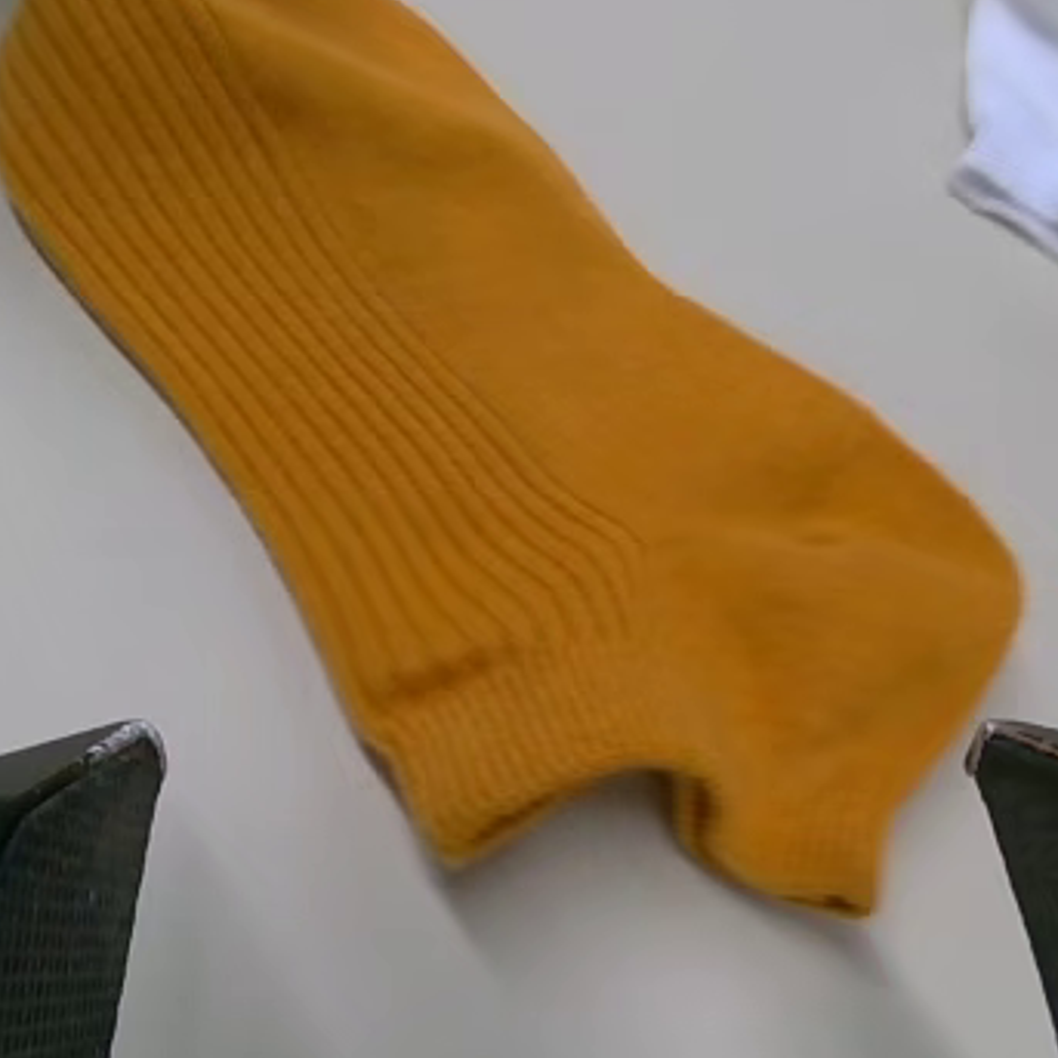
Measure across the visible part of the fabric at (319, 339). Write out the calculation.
Actual span ≈ 15.5 cm
Edges: (1, 60), (882, 834)
Span in pixels = √((882 - 1)² + (834 - 60)²) = 1173 px
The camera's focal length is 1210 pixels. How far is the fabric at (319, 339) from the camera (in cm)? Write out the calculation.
Depth = focal length × actual span / span in pixels = 1210 × 15.5 / 1173 = 16.0 cm
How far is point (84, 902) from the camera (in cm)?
8.5
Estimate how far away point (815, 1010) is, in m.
0.139
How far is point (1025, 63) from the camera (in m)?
0.241
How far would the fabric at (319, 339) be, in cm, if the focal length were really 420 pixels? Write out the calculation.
Depth = focal length × actual span / span in pixels = 420 × 15.5 / 1173 = 5.5 cm
